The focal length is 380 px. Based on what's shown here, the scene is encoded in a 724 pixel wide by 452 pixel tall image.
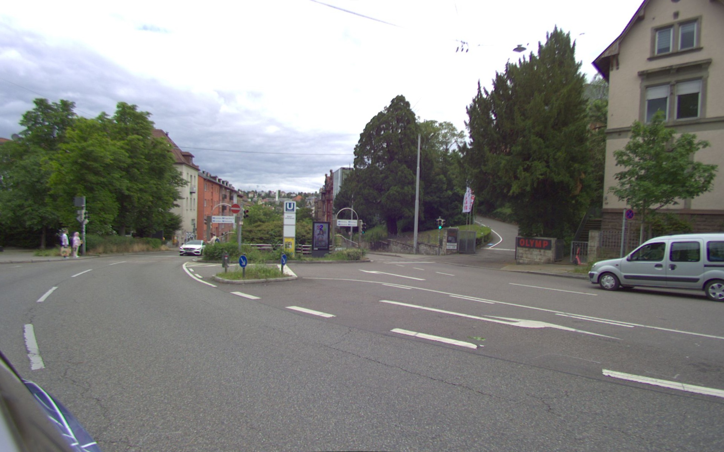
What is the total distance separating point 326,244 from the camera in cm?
2580

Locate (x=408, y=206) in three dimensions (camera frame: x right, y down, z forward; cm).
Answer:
(676, -225, 4880)

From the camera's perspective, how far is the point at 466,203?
48.1 m

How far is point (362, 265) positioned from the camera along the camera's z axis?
69.9ft

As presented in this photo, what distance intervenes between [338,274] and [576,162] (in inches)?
585

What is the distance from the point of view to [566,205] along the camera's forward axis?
74.9 ft

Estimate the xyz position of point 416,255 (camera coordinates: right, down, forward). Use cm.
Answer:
(595, 292, 3691)

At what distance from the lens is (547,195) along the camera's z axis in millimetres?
24577

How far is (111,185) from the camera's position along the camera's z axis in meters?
31.6

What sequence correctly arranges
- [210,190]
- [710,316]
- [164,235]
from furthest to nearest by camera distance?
[210,190]
[164,235]
[710,316]

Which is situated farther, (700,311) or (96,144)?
(96,144)

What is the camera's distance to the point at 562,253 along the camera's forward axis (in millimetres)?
23479

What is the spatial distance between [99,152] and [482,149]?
25.7 metres

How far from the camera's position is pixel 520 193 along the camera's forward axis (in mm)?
23275

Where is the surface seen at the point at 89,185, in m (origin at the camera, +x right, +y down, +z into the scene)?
(-18.57, -2.64, 26.22)

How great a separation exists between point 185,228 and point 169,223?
6998mm

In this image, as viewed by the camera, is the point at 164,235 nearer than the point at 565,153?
No

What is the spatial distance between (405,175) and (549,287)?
36975 mm

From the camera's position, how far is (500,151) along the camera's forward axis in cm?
2302

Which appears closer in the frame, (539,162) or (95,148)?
(539,162)

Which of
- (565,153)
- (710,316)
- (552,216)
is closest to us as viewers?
(710,316)

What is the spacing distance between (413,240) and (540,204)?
26537 millimetres

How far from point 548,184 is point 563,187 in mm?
942
